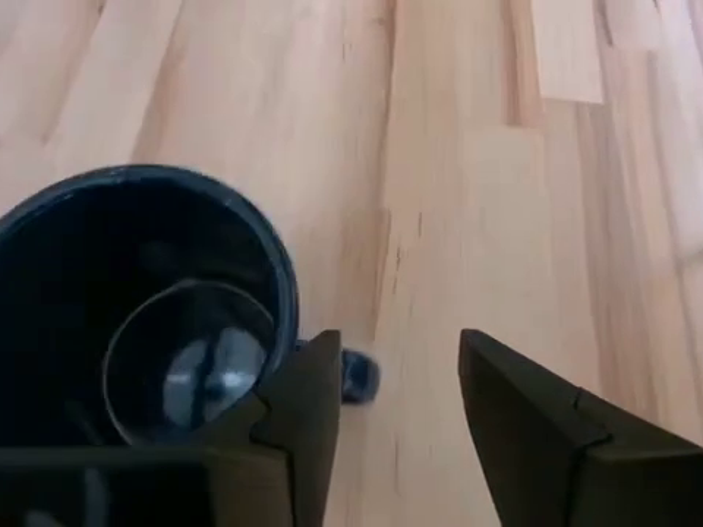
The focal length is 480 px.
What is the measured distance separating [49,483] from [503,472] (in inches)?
2.79

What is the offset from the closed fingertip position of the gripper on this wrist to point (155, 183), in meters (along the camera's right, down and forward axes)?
(-0.078, -0.046, 0.051)

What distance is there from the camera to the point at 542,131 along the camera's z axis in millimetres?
281

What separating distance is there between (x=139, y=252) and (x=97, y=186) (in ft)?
0.131

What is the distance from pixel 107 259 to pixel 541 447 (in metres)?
0.172

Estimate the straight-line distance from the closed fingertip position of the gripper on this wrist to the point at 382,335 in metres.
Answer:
0.122

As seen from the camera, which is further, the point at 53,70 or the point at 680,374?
the point at 53,70

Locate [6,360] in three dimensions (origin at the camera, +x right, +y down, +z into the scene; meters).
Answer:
(-0.111, 0.031, 0.155)

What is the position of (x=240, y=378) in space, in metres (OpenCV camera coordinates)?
(-0.050, 0.052, 0.217)

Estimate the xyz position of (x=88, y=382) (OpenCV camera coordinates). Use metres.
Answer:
(-0.108, 0.049, 0.198)

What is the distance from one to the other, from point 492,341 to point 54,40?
0.323 metres

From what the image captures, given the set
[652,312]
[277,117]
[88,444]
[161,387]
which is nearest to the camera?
[88,444]

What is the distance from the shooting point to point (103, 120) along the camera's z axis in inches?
10.68

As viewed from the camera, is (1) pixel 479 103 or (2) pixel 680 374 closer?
(2) pixel 680 374

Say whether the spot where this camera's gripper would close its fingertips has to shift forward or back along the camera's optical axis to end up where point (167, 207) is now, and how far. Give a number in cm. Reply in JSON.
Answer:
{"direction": "forward", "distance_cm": 6.1}

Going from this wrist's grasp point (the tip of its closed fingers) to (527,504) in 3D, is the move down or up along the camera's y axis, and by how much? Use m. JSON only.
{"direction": "down", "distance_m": 0.019}

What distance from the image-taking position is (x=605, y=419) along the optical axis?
65mm

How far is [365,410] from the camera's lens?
0.216 metres

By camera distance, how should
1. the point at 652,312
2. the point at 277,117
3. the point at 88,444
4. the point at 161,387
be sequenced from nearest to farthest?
the point at 88,444, the point at 161,387, the point at 652,312, the point at 277,117

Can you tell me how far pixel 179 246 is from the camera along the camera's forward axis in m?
0.193

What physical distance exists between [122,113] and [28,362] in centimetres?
16.2

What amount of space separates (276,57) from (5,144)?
0.518 feet

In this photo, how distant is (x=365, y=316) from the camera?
9.17 inches

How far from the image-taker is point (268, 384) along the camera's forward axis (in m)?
0.077

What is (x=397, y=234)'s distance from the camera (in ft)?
0.823

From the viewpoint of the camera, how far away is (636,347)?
23.3 centimetres
